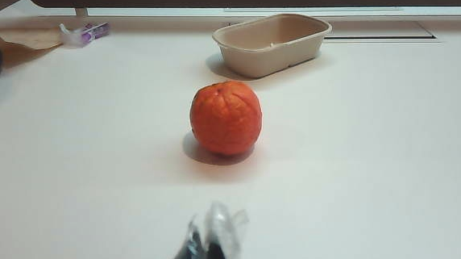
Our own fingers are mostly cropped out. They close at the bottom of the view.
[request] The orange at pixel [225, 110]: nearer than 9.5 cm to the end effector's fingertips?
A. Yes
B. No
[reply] B. No
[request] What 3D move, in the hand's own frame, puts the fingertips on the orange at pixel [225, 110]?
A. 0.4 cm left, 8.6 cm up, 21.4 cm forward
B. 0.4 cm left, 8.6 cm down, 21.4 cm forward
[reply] B. 0.4 cm left, 8.6 cm down, 21.4 cm forward
